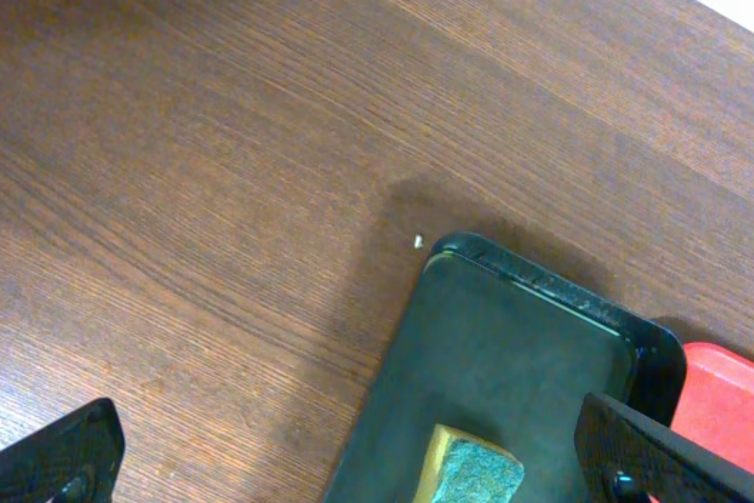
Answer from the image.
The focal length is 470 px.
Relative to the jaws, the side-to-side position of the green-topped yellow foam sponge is 7.4 centimetres right.
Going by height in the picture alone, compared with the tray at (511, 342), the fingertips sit lower.
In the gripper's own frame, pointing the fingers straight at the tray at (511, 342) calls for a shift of 11.2 centimetres right and 12.5 centimetres down.
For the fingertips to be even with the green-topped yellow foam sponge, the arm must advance 12.5 centimetres.
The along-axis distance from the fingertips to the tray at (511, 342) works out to 19.6 centimetres.
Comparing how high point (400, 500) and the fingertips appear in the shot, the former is lower.
